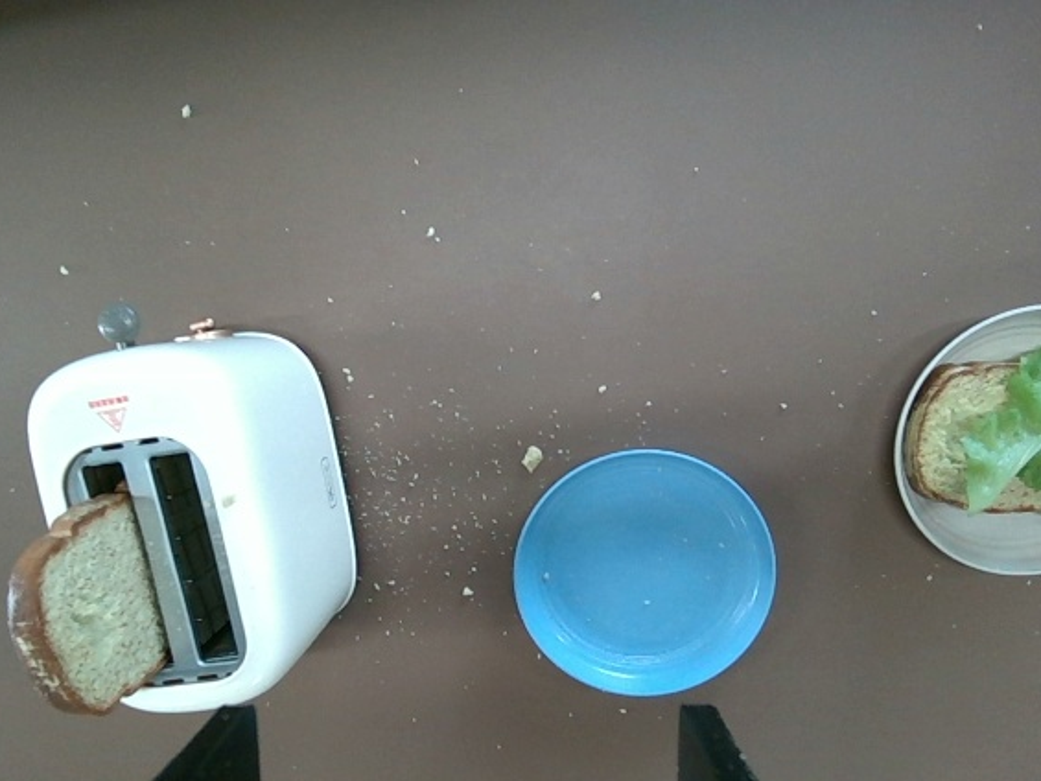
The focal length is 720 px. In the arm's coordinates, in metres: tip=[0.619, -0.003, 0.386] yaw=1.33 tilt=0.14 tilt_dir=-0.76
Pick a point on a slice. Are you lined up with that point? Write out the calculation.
Slice: pixel (81, 603)
Where the gripper would land: (540, 422)
Offset right in the image ≈ -0.235 m
Offset up in the image ≈ -0.060 m
Image right, in the arm's axes = (cos(yaw), sin(yaw)) = (cos(1.33), sin(1.33)) = (0.238, 0.971)
Image up, in the arm's axes = (-sin(yaw), cos(yaw)) = (-0.971, 0.238)
Move = offset right * image right + offset up * image up = -0.235 * (0.238, 0.971) + (-0.060) * (-0.971, 0.238) = (0.002, -0.242) m
New position = tip + move = (0.619, -0.003) + (0.002, -0.242) = (0.621, -0.245) m
Distance to move = sqrt(0.002^2 + (-0.242)^2) = 0.242 m
Lined up (within 0.02 m)? 0.242 >= 0.02, so no
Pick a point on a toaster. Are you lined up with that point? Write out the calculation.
Toaster: pixel (205, 422)
Where the gripper would land: (540, 422)
Offset right in the image ≈ -0.180 m
Offset up in the image ≈ 0.030 m
Image right, in the arm's axes = (cos(yaw), sin(yaw)) = (cos(1.33), sin(1.33)) = (0.238, 0.971)
Image up, in the arm's axes = (-sin(yaw), cos(yaw)) = (-0.971, 0.238)
Move = offset right * image right + offset up * image up = -0.180 * (0.238, 0.971) + 0.030 * (-0.971, 0.238) = (-0.072, -0.168) m
New position = tip + move = (0.619, -0.003) + (-0.072, -0.168) = (0.547, -0.171) m
Distance to move = sqrt((-0.072)^2 + (-0.168)^2) = 0.183 m
Lined up (within 0.02 m)? 0.183 >= 0.02, so no
